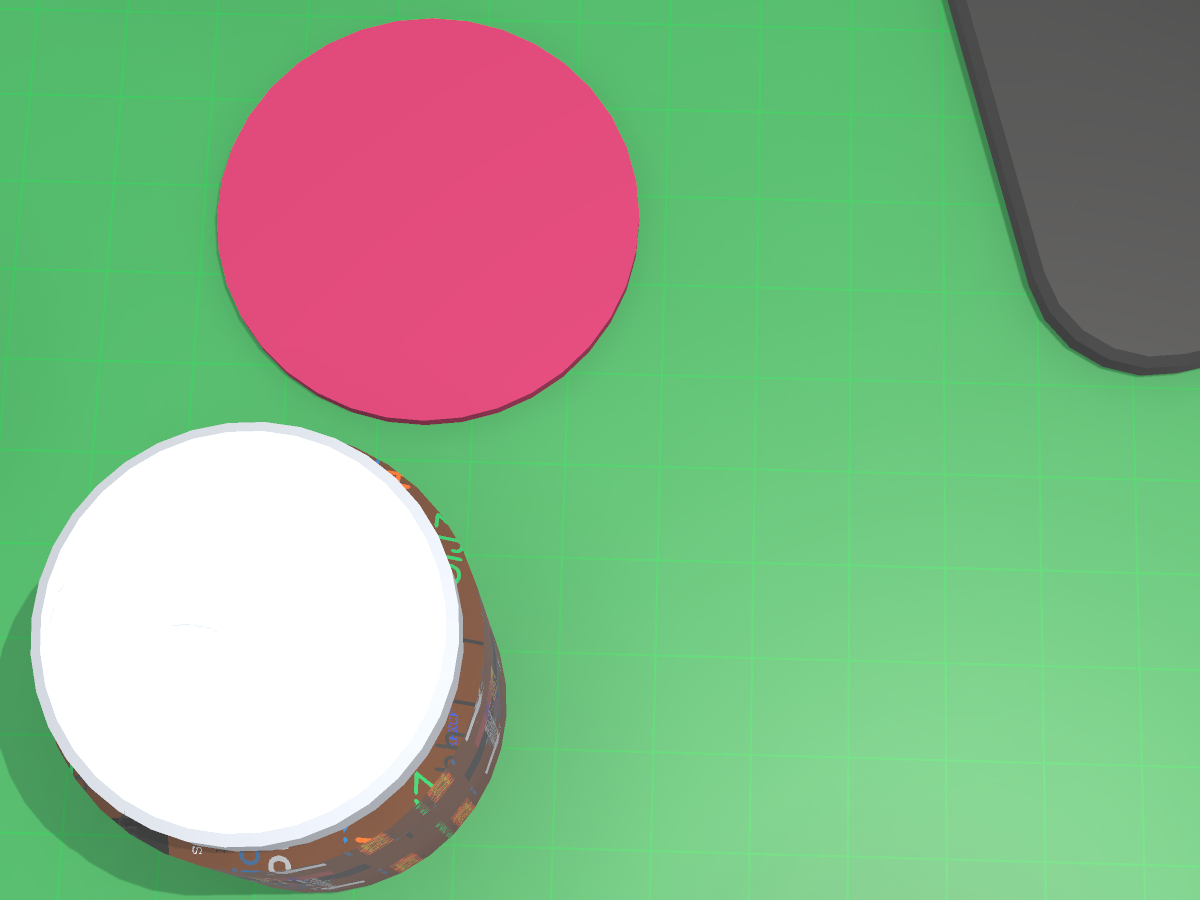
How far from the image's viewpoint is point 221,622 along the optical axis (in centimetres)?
37.4

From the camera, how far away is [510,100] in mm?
506

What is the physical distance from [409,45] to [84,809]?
17.6 centimetres

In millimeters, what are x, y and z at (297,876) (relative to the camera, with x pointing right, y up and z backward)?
(-52, -74, -404)

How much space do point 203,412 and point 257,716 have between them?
0.137 m

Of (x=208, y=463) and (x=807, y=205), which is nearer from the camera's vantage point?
(x=208, y=463)

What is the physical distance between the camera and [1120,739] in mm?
478

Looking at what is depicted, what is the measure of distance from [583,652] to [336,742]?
0.392 ft

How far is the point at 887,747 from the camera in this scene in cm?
47.8

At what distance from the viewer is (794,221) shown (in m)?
0.503

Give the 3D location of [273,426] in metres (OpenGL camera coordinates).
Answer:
(-0.053, 0.004, -0.382)

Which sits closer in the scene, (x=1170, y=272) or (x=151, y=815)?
(x=151, y=815)

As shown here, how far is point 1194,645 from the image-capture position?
482mm

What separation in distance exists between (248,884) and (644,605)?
0.323ft

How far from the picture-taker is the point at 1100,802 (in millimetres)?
475

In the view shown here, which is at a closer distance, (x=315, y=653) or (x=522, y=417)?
(x=315, y=653)

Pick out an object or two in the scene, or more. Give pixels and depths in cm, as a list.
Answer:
- jar (269, 659): 37.2 cm

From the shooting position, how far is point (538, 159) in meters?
0.502
